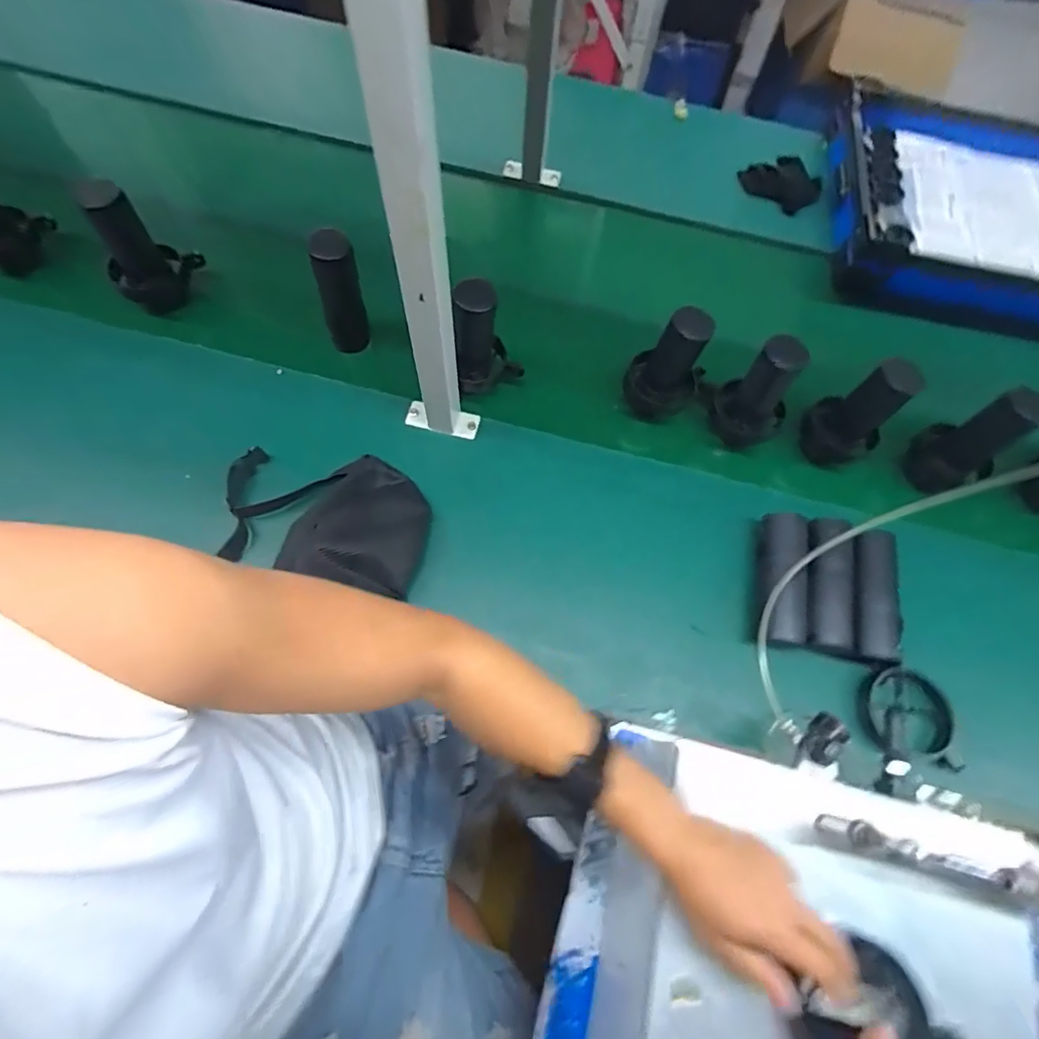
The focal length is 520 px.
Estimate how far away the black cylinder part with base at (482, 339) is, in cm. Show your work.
Edge pixels: (456, 283), (493, 387)
Real size ~ 14.7 cm
Size in the image = sqrt((493 - 456)**2 + (387 - 283)**2) = 110 px
Depth = focal length * real size / size in the image = 520 * 14.7 / 110 = 69.5 cm
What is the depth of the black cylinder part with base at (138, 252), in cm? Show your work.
Edge pixels: (75, 196), (190, 291)
Real size ~ 20.7 cm
Size in the image = sqrt((190 - 75)**2 + (291 - 196)**2) = 149 px
Depth = focal length * real size / size in the image = 520 * 20.7 / 149 = 72.2 cm
